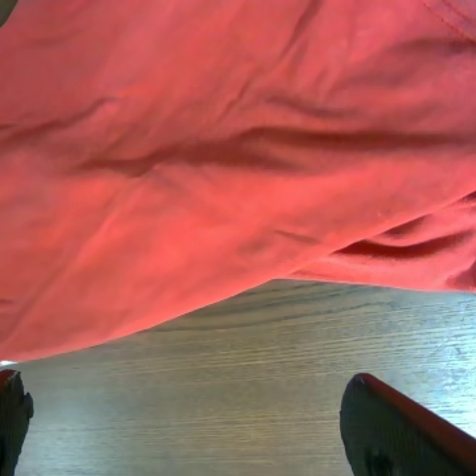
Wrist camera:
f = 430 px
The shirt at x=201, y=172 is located 0.178 m from the end effector's fingertips.
